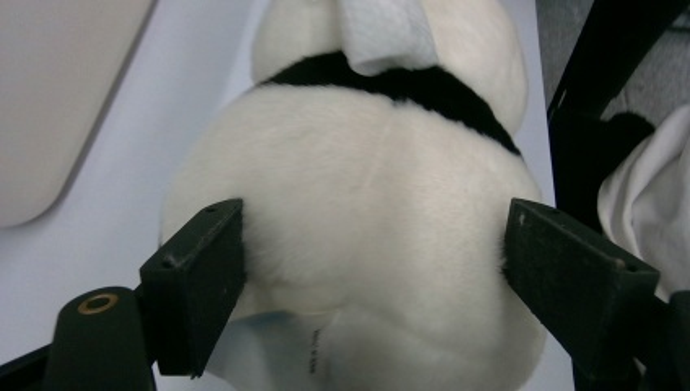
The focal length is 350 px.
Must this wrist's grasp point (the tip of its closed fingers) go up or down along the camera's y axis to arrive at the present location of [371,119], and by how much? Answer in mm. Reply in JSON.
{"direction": "up", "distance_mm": 28}

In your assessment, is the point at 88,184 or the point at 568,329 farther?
the point at 88,184

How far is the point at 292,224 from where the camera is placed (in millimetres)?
90

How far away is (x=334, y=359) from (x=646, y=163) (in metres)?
0.33

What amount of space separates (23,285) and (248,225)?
0.23 metres

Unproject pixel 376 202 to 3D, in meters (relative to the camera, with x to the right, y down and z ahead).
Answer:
(0.008, 0.002, 0.089)

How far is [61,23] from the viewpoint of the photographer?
0.21 metres

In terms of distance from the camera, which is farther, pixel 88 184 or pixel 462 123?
pixel 88 184

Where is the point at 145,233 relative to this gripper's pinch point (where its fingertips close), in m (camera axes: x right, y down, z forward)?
(-0.139, 0.017, 0.115)

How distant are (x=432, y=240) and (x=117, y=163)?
24.5cm

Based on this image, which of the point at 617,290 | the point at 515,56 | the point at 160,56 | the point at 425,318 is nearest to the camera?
the point at 617,290

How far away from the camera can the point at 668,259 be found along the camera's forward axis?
0.23 metres

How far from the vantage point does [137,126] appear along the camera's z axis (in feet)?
0.84

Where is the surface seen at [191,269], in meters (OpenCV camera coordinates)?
(-0.028, 0.014, 0.065)

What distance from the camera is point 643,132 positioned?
1.109 ft

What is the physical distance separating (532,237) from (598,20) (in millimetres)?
402

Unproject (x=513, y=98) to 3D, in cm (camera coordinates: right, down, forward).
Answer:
(7.5, -4.3, 15.7)

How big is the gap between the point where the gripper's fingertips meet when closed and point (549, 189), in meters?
0.16

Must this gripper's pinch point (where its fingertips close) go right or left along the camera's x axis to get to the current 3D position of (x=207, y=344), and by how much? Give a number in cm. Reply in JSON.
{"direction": "left", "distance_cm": 3.8}

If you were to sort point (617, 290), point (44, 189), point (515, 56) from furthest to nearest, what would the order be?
point (44, 189) > point (515, 56) > point (617, 290)

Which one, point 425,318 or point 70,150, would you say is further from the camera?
point 70,150

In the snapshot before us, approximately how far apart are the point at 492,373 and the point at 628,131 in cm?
36.8

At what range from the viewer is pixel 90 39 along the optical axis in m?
0.24

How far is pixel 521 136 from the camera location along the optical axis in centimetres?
23.4

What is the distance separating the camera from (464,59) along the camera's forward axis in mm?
133

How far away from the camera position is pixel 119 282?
218mm

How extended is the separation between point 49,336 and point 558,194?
0.40m
